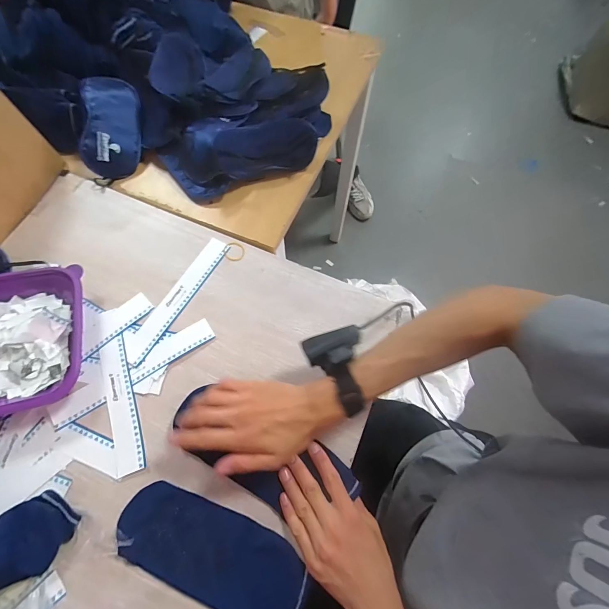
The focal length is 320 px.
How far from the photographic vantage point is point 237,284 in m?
0.482

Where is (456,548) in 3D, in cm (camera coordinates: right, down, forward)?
(16.7, 26.8, 35.2)

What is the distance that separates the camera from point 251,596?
0.341 meters

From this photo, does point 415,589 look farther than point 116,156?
No

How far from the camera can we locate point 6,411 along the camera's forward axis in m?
0.400

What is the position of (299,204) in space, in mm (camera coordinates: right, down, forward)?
(-8, -170, 543)

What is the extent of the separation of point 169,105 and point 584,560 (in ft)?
2.533

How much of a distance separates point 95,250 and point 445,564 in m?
0.619

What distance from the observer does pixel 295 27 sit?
763mm

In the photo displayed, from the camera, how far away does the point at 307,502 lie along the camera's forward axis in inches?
14.24

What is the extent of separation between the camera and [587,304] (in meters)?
0.291

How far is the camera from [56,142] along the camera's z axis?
0.570 meters

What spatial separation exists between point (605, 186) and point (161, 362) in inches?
94.86

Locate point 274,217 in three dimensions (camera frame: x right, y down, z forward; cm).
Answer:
(-5.0, -14.4, 52.7)

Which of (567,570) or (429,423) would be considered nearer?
(567,570)

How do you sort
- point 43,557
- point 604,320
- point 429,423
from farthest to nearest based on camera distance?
point 429,423
point 43,557
point 604,320

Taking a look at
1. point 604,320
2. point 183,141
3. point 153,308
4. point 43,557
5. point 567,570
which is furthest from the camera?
point 183,141

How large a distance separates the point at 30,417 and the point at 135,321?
0.539 ft

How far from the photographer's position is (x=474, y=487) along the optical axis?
39.2 cm

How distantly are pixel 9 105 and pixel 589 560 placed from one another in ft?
2.650

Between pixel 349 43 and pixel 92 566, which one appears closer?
pixel 92 566

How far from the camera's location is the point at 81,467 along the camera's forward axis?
1.251 ft

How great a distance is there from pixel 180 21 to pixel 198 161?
0.375 m
